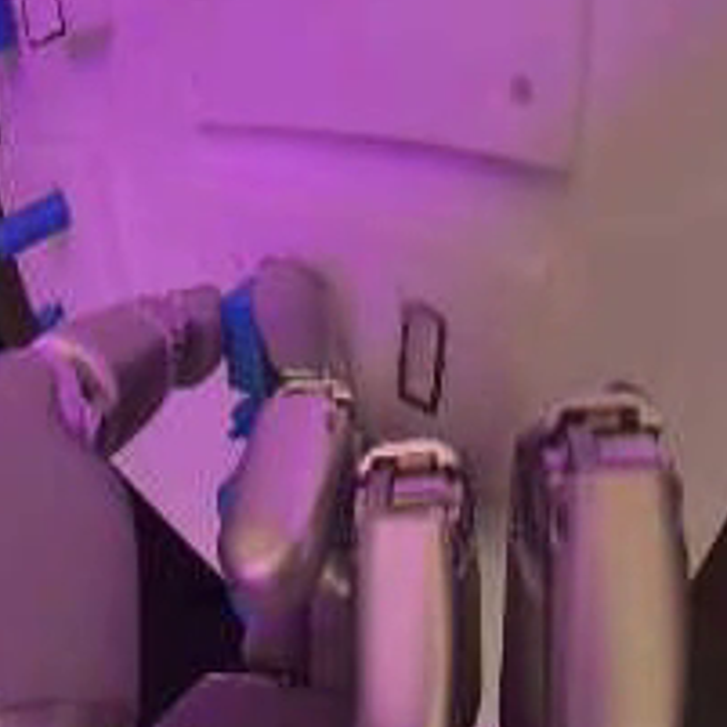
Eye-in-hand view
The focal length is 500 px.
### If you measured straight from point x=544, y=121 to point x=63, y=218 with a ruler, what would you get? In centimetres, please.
About 21.2 centimetres.

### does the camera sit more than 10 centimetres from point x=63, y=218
yes

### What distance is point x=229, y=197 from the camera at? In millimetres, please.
About 145 millimetres from the camera.

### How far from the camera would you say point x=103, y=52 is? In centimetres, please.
Approximately 15.6 centimetres.

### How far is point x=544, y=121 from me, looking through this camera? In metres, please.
It's about 0.085 metres away.

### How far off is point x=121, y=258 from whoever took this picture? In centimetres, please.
Roughly 20.1 centimetres.

